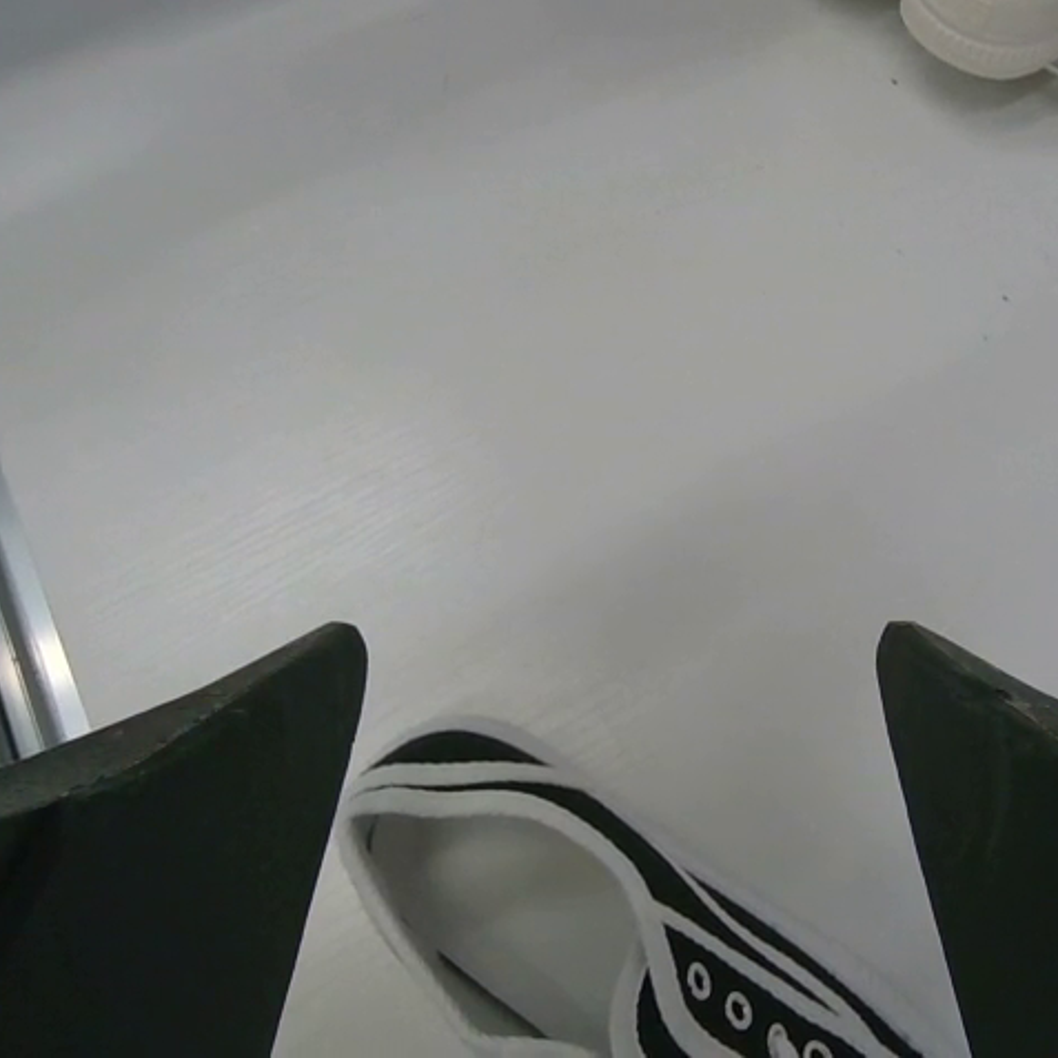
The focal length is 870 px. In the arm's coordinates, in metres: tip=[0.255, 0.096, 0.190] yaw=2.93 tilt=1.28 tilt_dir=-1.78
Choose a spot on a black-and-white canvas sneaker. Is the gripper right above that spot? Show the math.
Black-and-white canvas sneaker: at (564, 934)
Going straight down, the gripper lands at: (626, 785)
Error right in the picture: about -0.021 m
Error up in the picture: about -0.050 m
Picture right, in the arm's axes = (cos(yaw), sin(yaw)) = (cos(2.93), sin(2.93)) = (-0.978, 0.210)
Picture up, in the arm's axes = (-sin(yaw), cos(yaw)) = (-0.210, -0.978)
Move = error right * picture right + error up * picture up = -0.021 * (-0.978, 0.210) + (-0.050) * (-0.210, -0.978) = (0.031, 0.044) m
New position = tip + move = (0.255, 0.096) + (0.031, 0.044) = (0.286, 0.140) m
Distance to move = sqrt(0.031^2 + 0.044^2) = 0.054 m
Lined up (within 0.02 m)? 0.054 >= 0.02, so no
